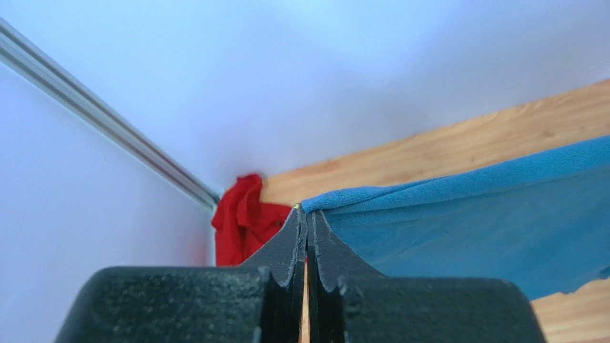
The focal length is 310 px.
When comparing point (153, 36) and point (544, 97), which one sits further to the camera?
point (544, 97)

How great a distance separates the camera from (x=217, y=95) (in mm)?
515

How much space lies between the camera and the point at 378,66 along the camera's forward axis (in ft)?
1.69

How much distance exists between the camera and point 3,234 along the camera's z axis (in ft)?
1.14

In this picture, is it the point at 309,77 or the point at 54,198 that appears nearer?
the point at 54,198

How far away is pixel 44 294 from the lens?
370 millimetres

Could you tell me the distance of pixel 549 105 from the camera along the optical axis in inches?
24.91

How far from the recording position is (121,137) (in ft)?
1.73

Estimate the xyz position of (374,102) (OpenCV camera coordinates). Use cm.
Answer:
(12.4, -13.6, 58.7)

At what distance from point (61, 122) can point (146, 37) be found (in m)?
0.18

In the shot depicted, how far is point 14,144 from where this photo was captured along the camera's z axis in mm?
375

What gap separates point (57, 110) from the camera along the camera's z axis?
0.44 m

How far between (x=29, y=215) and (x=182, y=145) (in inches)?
10.66

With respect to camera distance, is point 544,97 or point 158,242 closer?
point 158,242

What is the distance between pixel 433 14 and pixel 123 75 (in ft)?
1.54

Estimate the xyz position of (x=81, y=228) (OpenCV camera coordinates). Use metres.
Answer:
(-0.323, 0.076, 0.433)

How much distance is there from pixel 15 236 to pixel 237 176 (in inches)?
16.31

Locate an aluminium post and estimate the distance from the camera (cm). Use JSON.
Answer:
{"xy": [100, 115], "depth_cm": 48.2}
